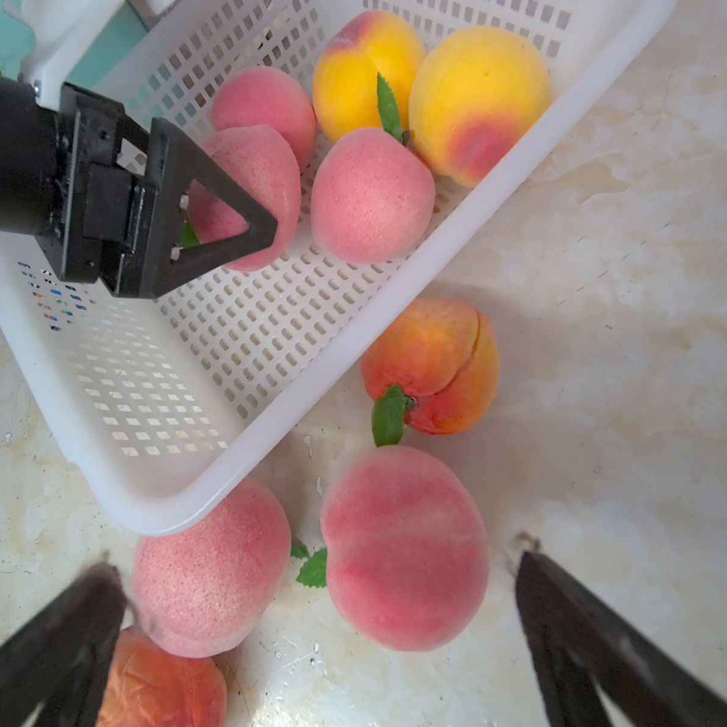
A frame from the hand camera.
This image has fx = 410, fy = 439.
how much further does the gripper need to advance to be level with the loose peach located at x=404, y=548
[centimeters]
Approx. 5.6 cm.

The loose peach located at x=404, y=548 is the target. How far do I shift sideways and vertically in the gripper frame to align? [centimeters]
3.5 cm right, 5.7 cm down.

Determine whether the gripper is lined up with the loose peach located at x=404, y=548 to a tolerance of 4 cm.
No.

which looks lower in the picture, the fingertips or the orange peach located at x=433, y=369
The fingertips.

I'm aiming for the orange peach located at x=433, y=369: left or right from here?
Right.

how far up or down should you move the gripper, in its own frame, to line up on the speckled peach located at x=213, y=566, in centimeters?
7.6 cm down.

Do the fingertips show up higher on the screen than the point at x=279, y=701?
Yes.

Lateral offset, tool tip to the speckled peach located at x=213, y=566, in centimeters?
4.9 cm left.

